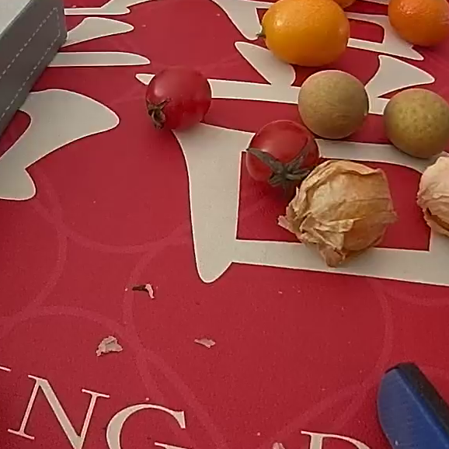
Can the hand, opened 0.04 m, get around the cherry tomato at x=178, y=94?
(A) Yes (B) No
(A)
